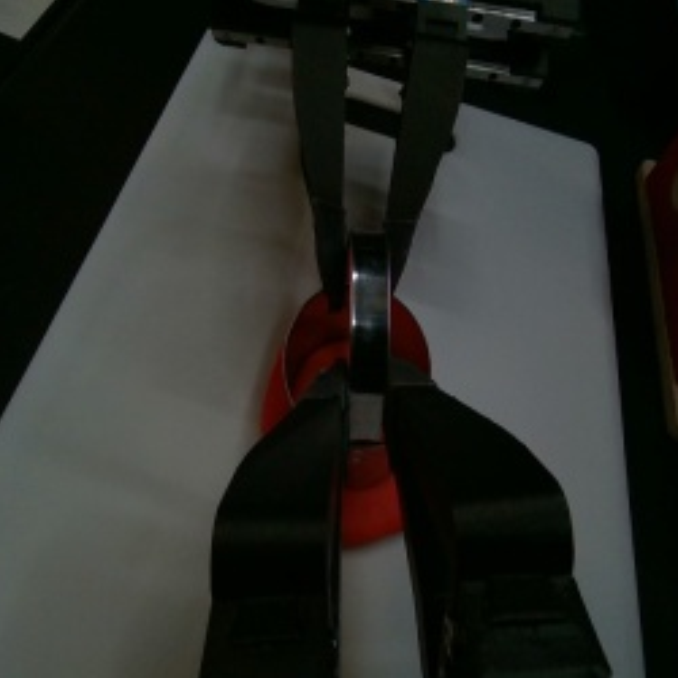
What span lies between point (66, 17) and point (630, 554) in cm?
40.3

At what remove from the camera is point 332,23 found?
171 millimetres

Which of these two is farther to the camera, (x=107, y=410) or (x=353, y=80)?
(x=353, y=80)

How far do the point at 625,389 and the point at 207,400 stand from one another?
0.693 ft

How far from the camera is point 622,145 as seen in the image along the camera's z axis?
29.0cm

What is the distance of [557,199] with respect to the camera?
0.861 ft

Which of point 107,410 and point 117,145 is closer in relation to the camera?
point 107,410

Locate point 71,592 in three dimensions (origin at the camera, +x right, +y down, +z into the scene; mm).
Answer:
(-102, 73, 161)

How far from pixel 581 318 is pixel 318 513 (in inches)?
8.29

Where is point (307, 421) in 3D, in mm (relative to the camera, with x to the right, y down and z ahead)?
(-8, 15, 103)

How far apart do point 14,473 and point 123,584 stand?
60mm

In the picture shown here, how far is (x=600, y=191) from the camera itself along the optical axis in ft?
0.88

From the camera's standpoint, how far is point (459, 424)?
0.321 ft

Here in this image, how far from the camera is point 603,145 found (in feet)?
0.94

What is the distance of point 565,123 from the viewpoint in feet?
0.96

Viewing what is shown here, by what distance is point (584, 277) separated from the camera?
24.1cm

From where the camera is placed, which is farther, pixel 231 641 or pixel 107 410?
pixel 107 410
